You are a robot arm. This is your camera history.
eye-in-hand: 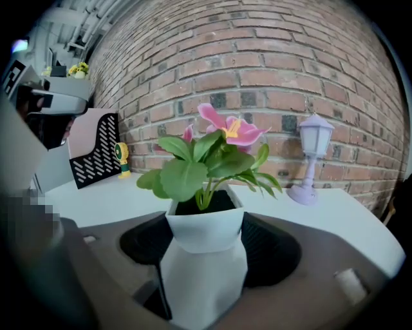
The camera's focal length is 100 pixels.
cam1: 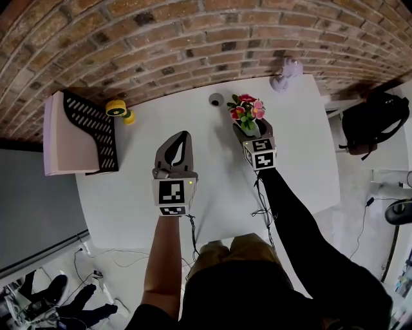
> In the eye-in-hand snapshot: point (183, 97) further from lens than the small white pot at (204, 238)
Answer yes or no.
yes
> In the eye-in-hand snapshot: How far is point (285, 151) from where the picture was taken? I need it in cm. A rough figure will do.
That's 21 cm.
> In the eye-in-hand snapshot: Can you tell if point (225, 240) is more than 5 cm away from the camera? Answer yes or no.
yes
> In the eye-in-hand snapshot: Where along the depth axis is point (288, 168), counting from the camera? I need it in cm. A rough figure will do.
That's 22 cm.
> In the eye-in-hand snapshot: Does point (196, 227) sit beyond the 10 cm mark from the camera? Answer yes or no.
no
